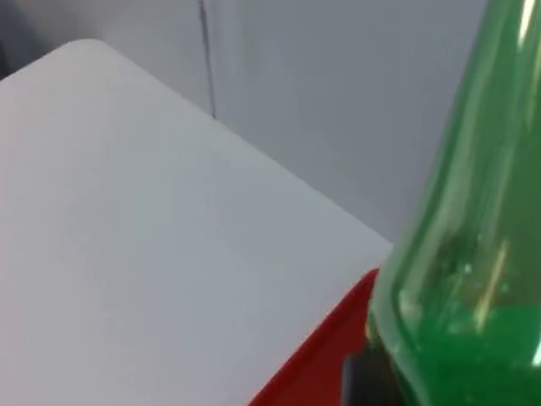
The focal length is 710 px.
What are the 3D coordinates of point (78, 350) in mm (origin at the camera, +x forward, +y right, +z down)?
(581, -157, 121)

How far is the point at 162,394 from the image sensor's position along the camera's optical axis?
55.6 cm

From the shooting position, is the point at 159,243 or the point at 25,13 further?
the point at 25,13

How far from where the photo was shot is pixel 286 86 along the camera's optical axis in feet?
1.928

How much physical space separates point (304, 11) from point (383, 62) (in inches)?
2.91

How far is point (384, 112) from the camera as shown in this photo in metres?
0.508

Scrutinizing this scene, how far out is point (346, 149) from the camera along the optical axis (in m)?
0.582

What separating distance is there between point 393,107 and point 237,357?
0.236 meters

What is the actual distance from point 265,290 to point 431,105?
0.230 m

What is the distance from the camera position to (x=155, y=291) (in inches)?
24.14

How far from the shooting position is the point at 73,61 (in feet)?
2.616

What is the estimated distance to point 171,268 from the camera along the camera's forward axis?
628 millimetres

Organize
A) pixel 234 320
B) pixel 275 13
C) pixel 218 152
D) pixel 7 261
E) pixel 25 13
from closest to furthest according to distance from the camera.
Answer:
pixel 275 13 → pixel 234 320 → pixel 7 261 → pixel 218 152 → pixel 25 13

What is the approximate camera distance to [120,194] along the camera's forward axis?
67.9cm

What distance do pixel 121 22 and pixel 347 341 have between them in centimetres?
41.5

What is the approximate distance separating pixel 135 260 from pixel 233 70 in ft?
0.630

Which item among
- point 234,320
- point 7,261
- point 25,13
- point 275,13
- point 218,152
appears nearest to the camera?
point 275,13

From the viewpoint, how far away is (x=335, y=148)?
0.594m

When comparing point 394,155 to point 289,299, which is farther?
point 289,299

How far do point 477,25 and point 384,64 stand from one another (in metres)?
0.085

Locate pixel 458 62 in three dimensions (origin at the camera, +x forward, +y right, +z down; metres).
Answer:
(0.422, 0.111, -0.083)

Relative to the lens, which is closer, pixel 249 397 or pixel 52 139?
pixel 249 397

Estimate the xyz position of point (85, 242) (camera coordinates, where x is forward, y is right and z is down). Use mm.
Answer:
(646, -169, 36)
